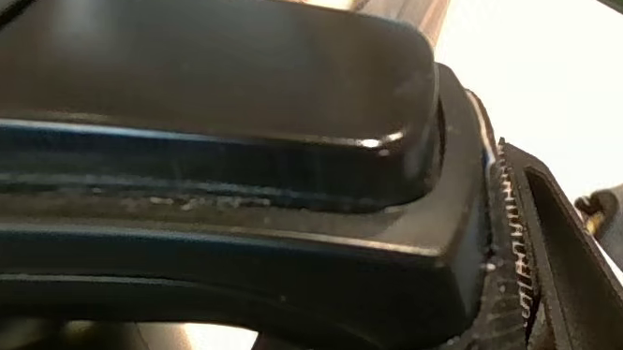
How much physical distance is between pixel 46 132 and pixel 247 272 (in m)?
0.020

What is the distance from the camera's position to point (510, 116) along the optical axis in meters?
0.518

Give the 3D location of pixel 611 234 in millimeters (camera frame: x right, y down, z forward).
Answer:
(212, 42, 402)

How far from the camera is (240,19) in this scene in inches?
2.73

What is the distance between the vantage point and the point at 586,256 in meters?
0.087

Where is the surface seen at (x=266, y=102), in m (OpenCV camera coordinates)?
(-0.004, -0.007, 0.057)

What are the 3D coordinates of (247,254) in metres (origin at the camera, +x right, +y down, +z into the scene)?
(-0.005, 0.007, 0.053)

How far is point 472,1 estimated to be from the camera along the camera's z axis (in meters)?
0.619

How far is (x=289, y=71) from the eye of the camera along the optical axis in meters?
0.061

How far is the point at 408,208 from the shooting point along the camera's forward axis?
55 millimetres

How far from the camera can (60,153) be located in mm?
53

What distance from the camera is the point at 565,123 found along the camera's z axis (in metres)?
0.534

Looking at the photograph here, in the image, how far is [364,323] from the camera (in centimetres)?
5.7
